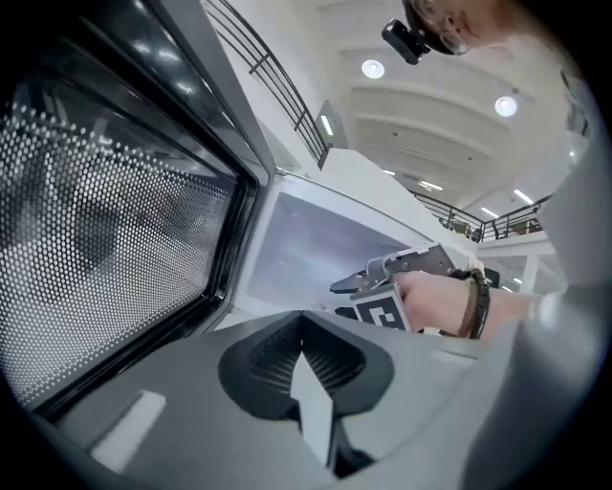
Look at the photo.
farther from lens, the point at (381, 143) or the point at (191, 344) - The point at (381, 143)
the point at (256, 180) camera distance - 14 centimeters
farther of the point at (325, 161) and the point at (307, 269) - The point at (325, 161)
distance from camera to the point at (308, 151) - 311 centimeters
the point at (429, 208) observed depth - 353 centimeters
